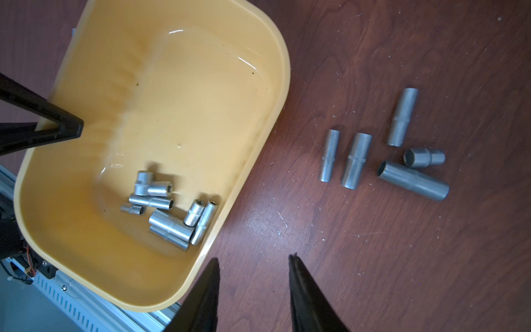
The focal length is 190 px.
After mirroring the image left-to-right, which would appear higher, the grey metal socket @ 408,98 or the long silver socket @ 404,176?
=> the grey metal socket
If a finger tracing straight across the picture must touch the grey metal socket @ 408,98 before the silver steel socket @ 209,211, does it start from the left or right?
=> right
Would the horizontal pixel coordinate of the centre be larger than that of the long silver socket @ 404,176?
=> no
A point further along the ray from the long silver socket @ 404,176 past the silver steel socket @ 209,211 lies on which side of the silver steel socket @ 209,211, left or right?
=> left
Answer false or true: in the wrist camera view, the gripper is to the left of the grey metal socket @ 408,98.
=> true
